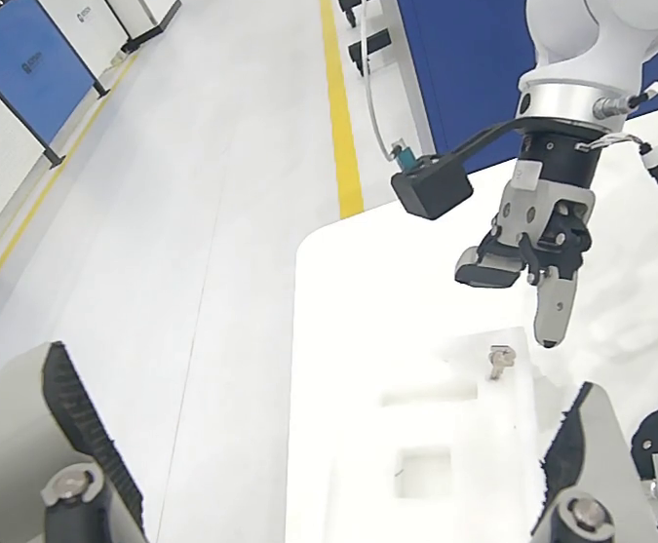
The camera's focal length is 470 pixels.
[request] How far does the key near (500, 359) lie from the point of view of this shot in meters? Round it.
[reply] 0.5
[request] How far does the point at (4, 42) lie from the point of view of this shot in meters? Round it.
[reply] 3.9
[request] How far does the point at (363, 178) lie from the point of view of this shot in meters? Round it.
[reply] 2.0
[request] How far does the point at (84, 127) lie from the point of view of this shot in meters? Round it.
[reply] 4.5
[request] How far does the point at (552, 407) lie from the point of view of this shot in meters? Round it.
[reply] 0.4
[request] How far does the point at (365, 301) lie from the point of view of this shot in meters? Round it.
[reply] 0.6
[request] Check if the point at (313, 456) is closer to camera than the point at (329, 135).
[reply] Yes
